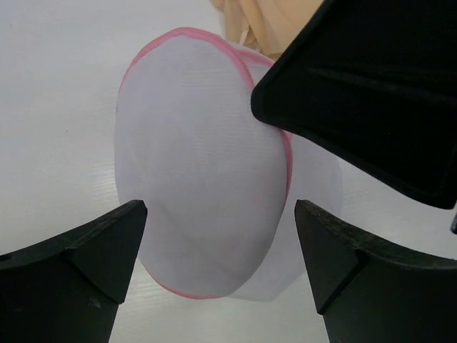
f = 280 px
The left/right gap between the gripper fingers and the laundry bag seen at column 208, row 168 measures 0.5 centimeters left.
Only counting the approach direction, the laundry bag is forward of the fingertip plane by 0.9 centimeters.
